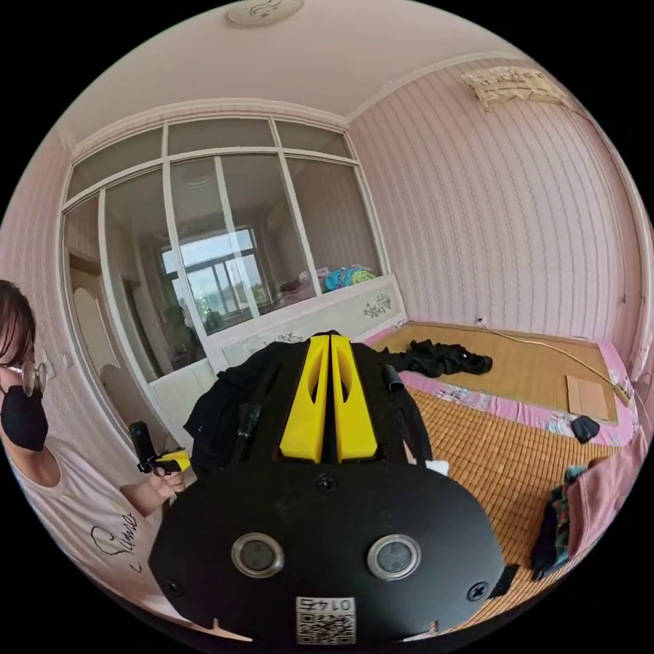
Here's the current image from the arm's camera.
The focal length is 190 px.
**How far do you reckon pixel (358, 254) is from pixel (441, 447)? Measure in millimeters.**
2138 millimeters

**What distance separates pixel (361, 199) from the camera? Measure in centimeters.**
209.4 centimeters

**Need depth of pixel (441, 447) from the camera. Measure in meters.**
0.738 meters

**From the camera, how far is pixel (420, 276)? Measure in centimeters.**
207.5 centimeters

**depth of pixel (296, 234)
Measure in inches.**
66.3 inches

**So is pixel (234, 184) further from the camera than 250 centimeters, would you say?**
no

